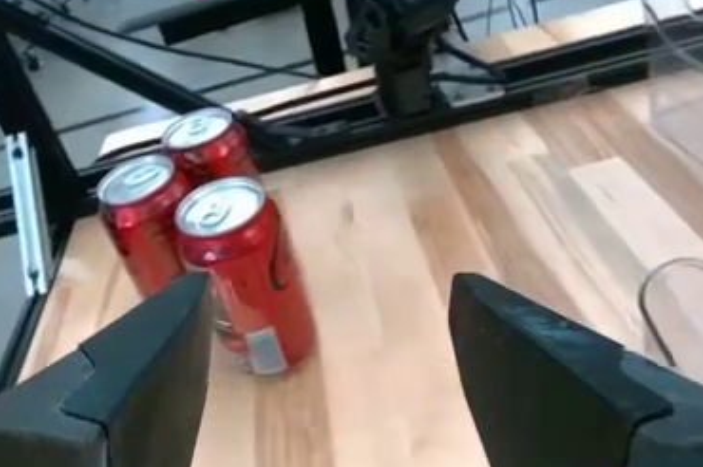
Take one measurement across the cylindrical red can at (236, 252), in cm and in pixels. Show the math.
Physical size: about 12.9 cm
Edges: (210, 182), (280, 371)
Size in pixels = sqrt((280 - 210)^2 + (371 - 182)^2) = 202 px
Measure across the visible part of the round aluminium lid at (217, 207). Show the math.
Physical size: about 5.4 cm
Edges: (177, 221), (264, 192)
Size in pixels = sqrt((264 - 177)^2 + (221 - 192)^2) = 92 px
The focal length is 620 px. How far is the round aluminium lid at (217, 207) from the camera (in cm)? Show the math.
Distance from the camera = focal length * physical size / size in pixels = 620 * 5.4 / 92 = 36.4 cm
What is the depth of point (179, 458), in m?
0.088
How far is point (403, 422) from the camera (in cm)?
35.4
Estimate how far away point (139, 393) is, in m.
0.069
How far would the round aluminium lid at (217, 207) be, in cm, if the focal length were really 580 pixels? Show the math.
Distance from the camera = focal length * physical size / size in pixels = 580 * 5.4 / 92 = 34.0 cm
